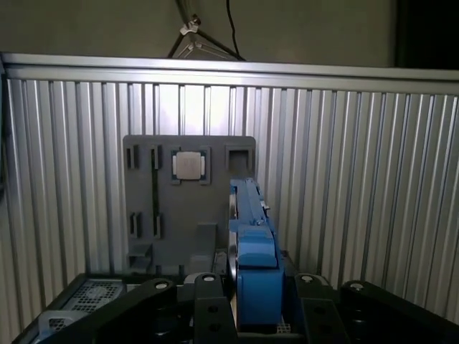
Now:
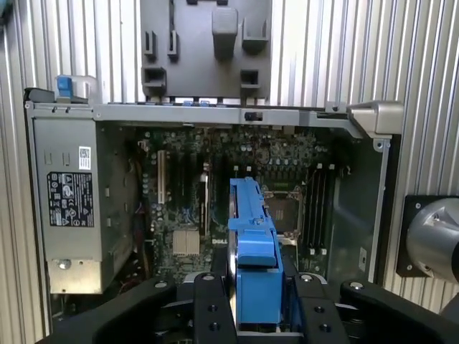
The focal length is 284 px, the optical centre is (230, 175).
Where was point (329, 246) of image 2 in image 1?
out of view
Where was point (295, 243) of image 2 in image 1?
out of view
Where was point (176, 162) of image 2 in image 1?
hidden
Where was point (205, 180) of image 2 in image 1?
out of view
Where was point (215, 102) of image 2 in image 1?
hidden
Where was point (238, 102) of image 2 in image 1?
hidden
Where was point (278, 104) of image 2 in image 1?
hidden
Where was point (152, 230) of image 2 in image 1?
out of view
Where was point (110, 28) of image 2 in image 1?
[96, 205]
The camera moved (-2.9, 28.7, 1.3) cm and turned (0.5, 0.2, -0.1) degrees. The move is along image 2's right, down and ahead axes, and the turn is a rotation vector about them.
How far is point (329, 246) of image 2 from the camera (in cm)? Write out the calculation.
In image 1: out of view, so can't triangulate
Estimated depth ~ 49.0 cm
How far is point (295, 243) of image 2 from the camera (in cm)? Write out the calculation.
In image 1: out of view, so can't triangulate
Estimated depth ~ 48.2 cm
